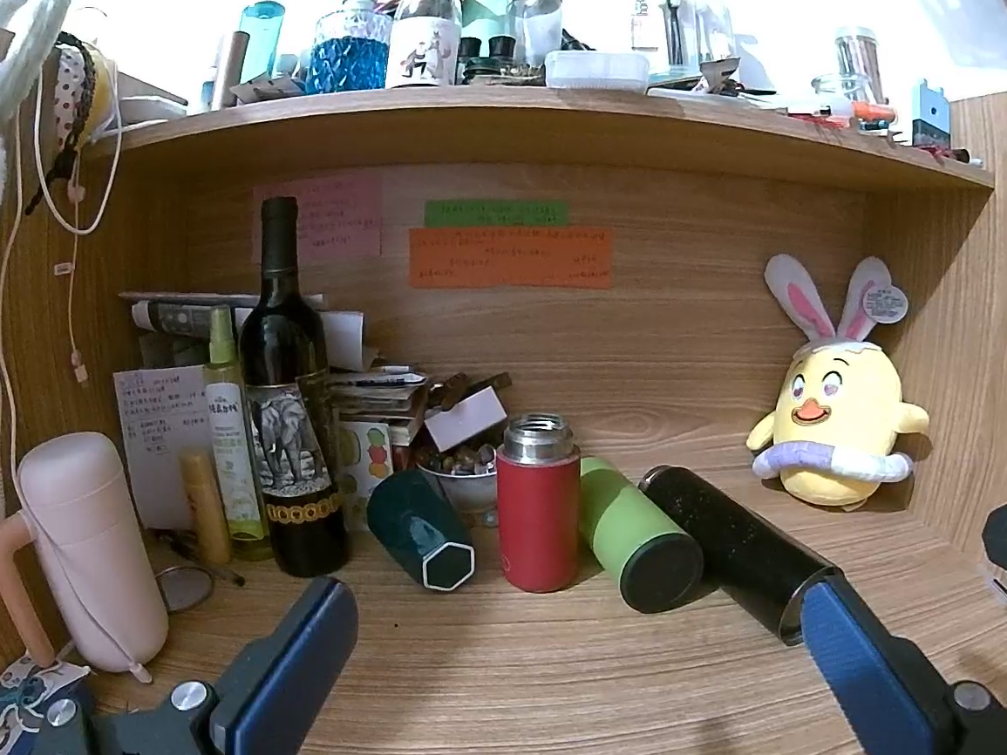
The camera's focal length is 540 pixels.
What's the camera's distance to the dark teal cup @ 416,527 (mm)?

approx. 385mm

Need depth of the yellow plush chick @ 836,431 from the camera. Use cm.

approx. 49.2cm

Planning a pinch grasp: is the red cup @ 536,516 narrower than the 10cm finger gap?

yep

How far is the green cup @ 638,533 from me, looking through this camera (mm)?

approx. 373mm

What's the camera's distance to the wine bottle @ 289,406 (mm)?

approx. 349mm

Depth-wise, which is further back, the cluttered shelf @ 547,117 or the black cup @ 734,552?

the black cup

